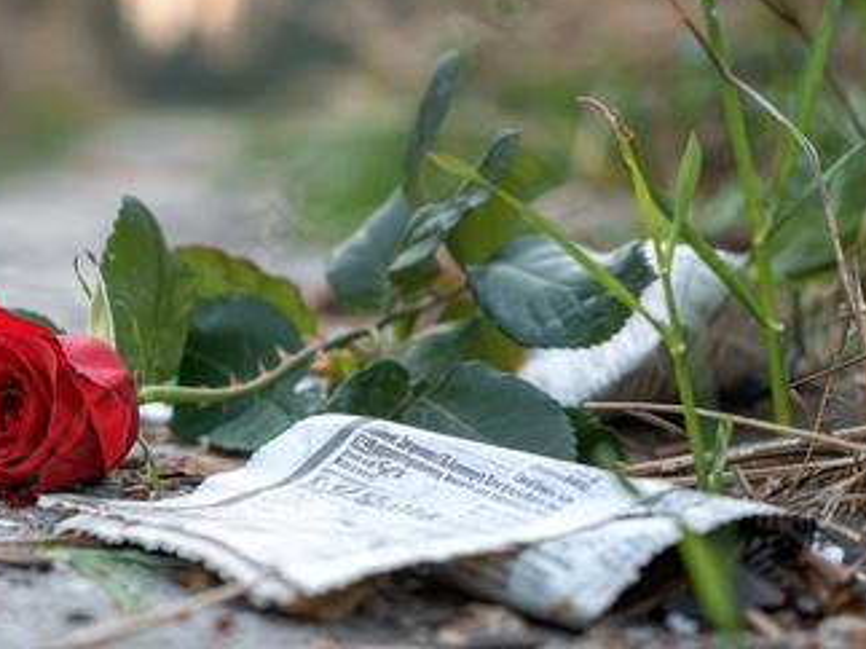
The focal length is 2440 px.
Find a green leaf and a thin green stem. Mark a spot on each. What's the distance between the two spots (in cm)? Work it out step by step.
Green leaf: pixel (462, 406), depth ≈ 74.6 cm
Thin green stem: pixel (274, 371), depth ≈ 79.2 cm
Difference across the image ≈ 5.7 cm
Depth difference = 79.2 − 74.6 = 4.6 cm
Total distance = √(difference across the image² + depth difference²) = √(5.7² + 4.6²) = 7.3 cm
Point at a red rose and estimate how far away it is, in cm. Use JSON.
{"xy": [28, 408], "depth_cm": 71.4}
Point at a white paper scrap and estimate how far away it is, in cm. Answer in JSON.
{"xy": [416, 518], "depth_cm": 66.2}
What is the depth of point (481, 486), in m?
0.687
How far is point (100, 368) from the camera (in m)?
0.713
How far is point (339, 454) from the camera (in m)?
0.715
